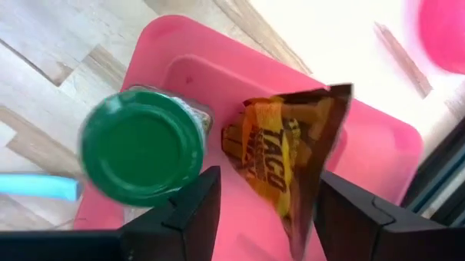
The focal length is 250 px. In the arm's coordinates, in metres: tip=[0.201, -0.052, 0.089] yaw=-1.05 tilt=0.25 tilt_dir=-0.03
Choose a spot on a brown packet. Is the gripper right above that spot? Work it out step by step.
Brown packet: pixel (279, 140)
Going straight down, the gripper lands at: (257, 162)
Offset right in the image ≈ 0.008 m
Offset up in the image ≈ 0.015 m
Image right, in the arm's axes = (cos(yaw), sin(yaw)) = (cos(-1.05), sin(-1.05)) = (0.498, -0.867)
Image up, in the arm's axes = (-sin(yaw), cos(yaw)) = (0.867, 0.498)
Move = offset right × image right + offset up × image up = 0.008 × (0.498, -0.867) + 0.015 × (0.867, 0.498) = (0.017, 0.001) m
Goal = tip + move = (0.201, -0.052) + (0.017, 0.001) = (0.218, -0.051) m
Distance to move = √(0.017² + 0.001²) = 0.017 m
Lined up (within 0.02 m)? 0.017 < 0.02, so yes
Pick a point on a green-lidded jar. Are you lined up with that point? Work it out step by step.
Green-lidded jar: pixel (146, 130)
Going straight down, the gripper lands at: (257, 162)
Offset right in the image ≈ -0.047 m
Offset up in the image ≈ 0.023 m
Image right, in the arm's axes = (cos(yaw), sin(yaw)) = (cos(-1.05), sin(-1.05)) = (0.498, -0.867)
Image up, in the arm's axes = (-sin(yaw), cos(yaw)) = (0.867, 0.498)
Move = offset right × image right + offset up × image up = -0.047 × (0.498, -0.867) + 0.023 × (0.867, 0.498) = (-0.003, 0.052) m
Goal = tip + move = (0.201, -0.052) + (-0.003, 0.052) = (0.198, 0.000) m
Distance to move = √((-0.003)² + 0.052²) = 0.052 m
Lined up (within 0.02 m)? 0.052 ≥ 0.02, so no
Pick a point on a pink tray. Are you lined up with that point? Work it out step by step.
Pink tray: pixel (190, 61)
Going straight down, the gripper lands at: (257, 162)
Offset right in the image ≈ -0.039 m
Offset up in the image ≈ 0.063 m
Image right, in the arm's axes = (cos(yaw), sin(yaw)) = (cos(-1.05), sin(-1.05)) = (0.498, -0.867)
Image up, in the arm's axes = (-sin(yaw), cos(yaw)) = (0.867, 0.498)
Move = offset right × image right + offset up × image up = -0.039 × (0.498, -0.867) + 0.063 × (0.867, 0.498) = (0.035, 0.065) m
Goal = tip + move = (0.201, -0.052) + (0.035, 0.065) = (0.236, 0.013) m
Distance to move = √(0.035² + 0.065²) = 0.074 m
Lined up (within 0.02 m)? 0.074 ≥ 0.02, so no
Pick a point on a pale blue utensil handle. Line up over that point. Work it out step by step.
Pale blue utensil handle: pixel (28, 184)
Going straight down, the gripper lands at: (257, 162)
Offset right in the image ≈ -0.156 m
Offset up in the image ≈ -0.026 m
Image right, in the arm's axes = (cos(yaw), sin(yaw)) = (cos(-1.05), sin(-1.05)) = (0.498, -0.867)
Image up, in the arm's axes = (-sin(yaw), cos(yaw)) = (0.867, 0.498)
Move = offset right × image right + offset up × image up = -0.156 × (0.498, -0.867) + (-0.026) × (0.867, 0.498) = (-0.100, 0.122) m
Goal = tip + move = (0.201, -0.052) + (-0.100, 0.122) = (0.101, 0.070) m
Distance to move = √((-0.100)² + 0.122²) = 0.158 m
Lined up to begin with (within 0.02 m)? 0.158 ≥ 0.02, so no
